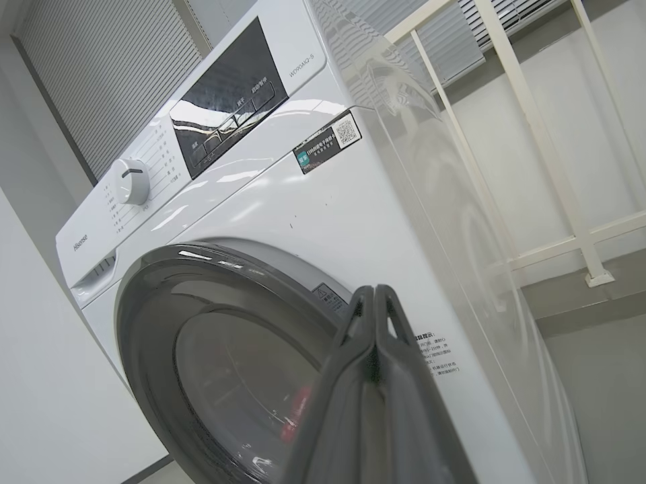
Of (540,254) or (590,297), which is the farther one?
(540,254)

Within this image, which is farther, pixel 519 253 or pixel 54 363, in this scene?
pixel 54 363

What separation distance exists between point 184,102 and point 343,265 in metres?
0.235

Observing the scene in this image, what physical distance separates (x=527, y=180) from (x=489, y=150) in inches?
6.39

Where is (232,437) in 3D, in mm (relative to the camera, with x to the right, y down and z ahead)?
(-147, 315, 525)

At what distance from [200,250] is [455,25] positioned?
1.022 m

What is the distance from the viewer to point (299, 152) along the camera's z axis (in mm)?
303

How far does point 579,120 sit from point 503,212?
35.4cm

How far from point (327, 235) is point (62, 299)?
6.070 ft

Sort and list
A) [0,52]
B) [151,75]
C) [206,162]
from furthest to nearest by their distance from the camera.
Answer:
[0,52] > [151,75] > [206,162]

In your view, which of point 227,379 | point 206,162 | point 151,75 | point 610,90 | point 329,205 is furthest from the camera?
point 151,75

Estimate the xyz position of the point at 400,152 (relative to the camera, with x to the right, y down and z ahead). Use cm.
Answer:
(7.2, -8.3, 30.9)

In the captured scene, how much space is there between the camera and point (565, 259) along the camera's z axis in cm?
109.2

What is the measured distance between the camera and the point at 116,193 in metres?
0.431

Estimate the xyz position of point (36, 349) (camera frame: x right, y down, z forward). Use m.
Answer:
(-1.345, 0.507, 1.631)

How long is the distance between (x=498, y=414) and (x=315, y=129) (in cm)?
29.0

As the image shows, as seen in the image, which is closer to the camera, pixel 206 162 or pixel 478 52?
pixel 206 162

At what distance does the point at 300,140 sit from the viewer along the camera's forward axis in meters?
0.300

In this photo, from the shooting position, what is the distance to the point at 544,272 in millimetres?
1152

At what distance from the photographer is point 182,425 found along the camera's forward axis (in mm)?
524

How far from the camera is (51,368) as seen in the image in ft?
5.344

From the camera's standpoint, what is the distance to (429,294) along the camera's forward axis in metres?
0.267

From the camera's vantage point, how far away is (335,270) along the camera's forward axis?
1.038 feet
